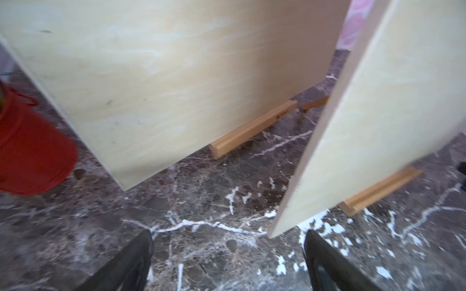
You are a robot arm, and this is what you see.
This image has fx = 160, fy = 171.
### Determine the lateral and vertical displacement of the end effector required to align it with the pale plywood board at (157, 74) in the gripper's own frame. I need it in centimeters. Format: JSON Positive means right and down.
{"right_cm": -6.6, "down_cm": -7.4}

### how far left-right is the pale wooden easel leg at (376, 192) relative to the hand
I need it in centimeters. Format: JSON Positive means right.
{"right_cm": 24.4}

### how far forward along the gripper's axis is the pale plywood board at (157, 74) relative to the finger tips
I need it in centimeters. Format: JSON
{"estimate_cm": 10.3}

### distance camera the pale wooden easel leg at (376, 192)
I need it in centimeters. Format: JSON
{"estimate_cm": 26.7}

